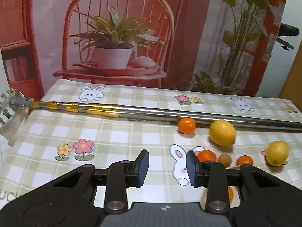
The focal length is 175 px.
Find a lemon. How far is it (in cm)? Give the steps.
Pixel: (222, 133)
Opposite edges: (221, 147), (223, 119)
Span in pixels = √((223 - 221)² + (147 - 119)²) = 28 px
Actual span ≈ 5.4 cm
Depth = focal length × actual span / span in pixels = 175 × 5.4 / 28 = 33.8 cm
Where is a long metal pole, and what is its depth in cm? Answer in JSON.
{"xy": [170, 113], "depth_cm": 36.8}
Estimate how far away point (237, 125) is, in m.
0.387
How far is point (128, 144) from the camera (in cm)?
31.3
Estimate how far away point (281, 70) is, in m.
0.927
